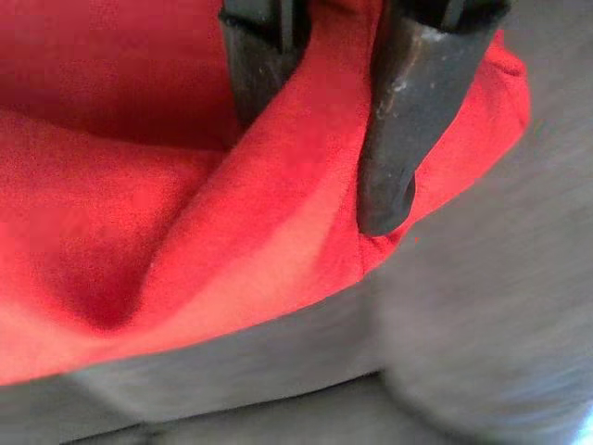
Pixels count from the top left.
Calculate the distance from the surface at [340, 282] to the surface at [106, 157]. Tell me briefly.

roughly 0.060 metres

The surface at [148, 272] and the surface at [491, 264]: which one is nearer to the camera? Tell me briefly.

The surface at [148, 272] is closest.

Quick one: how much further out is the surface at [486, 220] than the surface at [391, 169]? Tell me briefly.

0.207 metres more distance.

